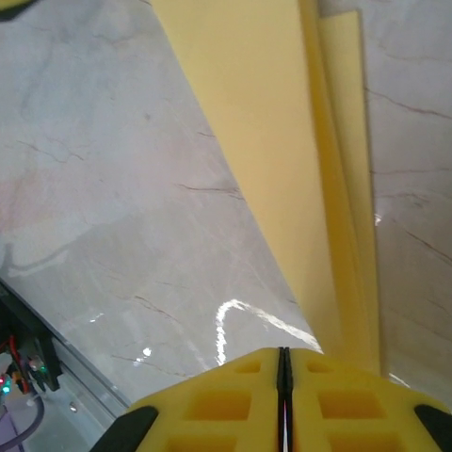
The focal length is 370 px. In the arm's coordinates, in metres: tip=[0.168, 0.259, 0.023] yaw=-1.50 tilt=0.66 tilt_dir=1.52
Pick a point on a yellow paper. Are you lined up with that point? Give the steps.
Yellow paper: pixel (249, 54)
Spot straight below the gripper: (315, 338)
Error right in the picture ≈ -0.019 m
Error up in the picture ≈ 0.074 m
Picture right, in the arm's axes = (cos(yaw), sin(yaw)) = (cos(-1.50), sin(-1.50)) = (0.071, -0.997)
Picture up, in the arm's axes = (-sin(yaw), cos(yaw)) = (0.997, 0.071)
Move = error right · picture right + error up · picture up = -0.019 · (0.071, -0.997) + 0.074 · (0.997, 0.071) = (0.072, 0.024) m
Target = tip + move = (0.168, 0.259) + (0.072, 0.024) = (0.240, 0.283) m
Distance to move = √(0.072² + 0.024²) = 0.076 m
Lined up (within 0.02 m)? 0.076 ≥ 0.02, so no
